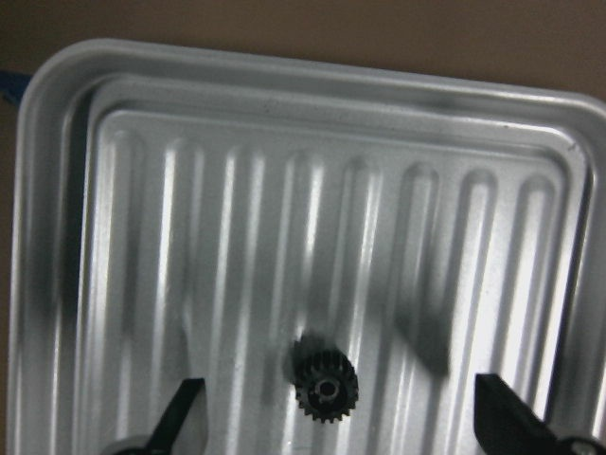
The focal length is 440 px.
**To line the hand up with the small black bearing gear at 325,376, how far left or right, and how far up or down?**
0.5 cm to the left; 1.0 cm up.

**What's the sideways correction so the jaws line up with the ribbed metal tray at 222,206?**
4.1 cm to the left.

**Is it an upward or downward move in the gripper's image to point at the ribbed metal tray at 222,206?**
Up.

